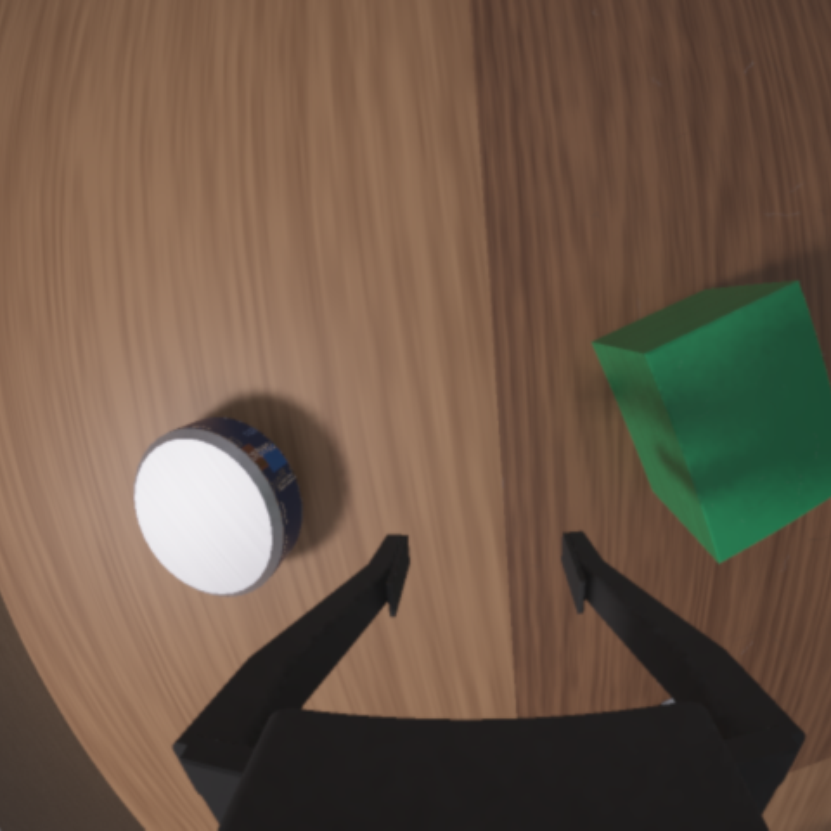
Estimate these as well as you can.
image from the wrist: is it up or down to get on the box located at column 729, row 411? up
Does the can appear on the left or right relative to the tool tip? left
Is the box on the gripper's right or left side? right
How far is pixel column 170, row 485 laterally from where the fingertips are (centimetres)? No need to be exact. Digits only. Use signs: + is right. -14
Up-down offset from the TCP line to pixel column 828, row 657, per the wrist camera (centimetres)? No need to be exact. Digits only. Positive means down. +15
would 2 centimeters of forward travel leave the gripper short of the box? No
